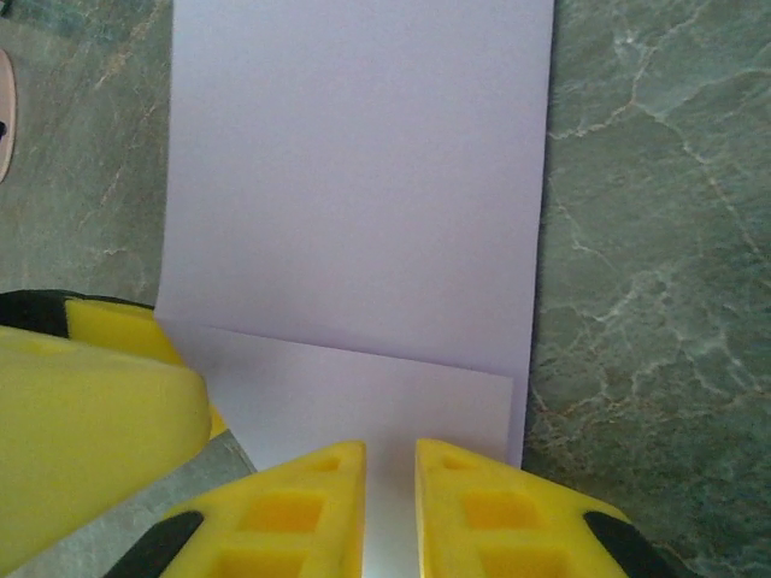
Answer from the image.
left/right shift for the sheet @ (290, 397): Left: 2.7 cm.
